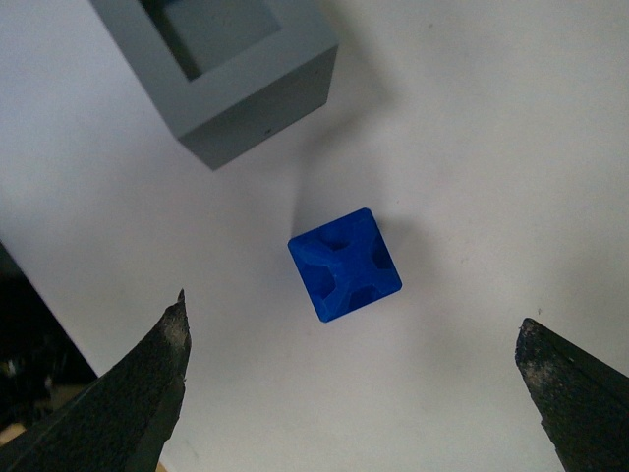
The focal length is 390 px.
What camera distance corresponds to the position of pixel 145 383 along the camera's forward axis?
0.251 feet

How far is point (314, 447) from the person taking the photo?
0.827 feet

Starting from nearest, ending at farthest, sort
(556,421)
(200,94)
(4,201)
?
(556,421) → (200,94) → (4,201)

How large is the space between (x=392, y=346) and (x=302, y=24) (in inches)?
7.71

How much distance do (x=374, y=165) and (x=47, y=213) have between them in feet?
0.70

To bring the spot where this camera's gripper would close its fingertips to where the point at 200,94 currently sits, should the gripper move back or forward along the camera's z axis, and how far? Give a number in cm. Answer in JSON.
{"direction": "forward", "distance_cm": 7.6}

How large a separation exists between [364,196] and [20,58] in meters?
0.24

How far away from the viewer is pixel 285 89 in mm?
195

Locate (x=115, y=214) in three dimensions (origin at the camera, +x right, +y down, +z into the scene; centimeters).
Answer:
(-12.8, -1.7, 25.1)

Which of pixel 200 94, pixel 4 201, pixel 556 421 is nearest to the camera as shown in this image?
pixel 556 421

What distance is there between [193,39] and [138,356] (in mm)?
158

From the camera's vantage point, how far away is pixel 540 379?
9.1 cm

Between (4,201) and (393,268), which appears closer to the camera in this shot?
(393,268)

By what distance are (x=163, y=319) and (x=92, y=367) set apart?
0.20m

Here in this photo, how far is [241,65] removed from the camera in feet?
0.58

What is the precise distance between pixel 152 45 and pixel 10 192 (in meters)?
0.15

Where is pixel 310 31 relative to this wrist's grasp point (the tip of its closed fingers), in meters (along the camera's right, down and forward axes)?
(-0.010, -0.118, 0.078)

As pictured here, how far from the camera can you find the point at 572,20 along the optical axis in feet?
0.92

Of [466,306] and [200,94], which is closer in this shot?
[200,94]

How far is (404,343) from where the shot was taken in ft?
0.85

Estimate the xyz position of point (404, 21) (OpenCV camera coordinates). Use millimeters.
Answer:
(62, -153, 271)

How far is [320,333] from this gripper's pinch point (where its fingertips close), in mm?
160

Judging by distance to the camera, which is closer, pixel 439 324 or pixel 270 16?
pixel 270 16

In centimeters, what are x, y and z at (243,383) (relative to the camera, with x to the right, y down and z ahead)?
(-4.6, 9.1, 25.0)

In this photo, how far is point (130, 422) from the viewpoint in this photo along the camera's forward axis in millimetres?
72

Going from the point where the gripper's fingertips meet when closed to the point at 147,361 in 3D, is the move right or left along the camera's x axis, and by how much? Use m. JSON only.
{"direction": "left", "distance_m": 0.042}

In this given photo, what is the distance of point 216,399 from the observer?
0.25 m
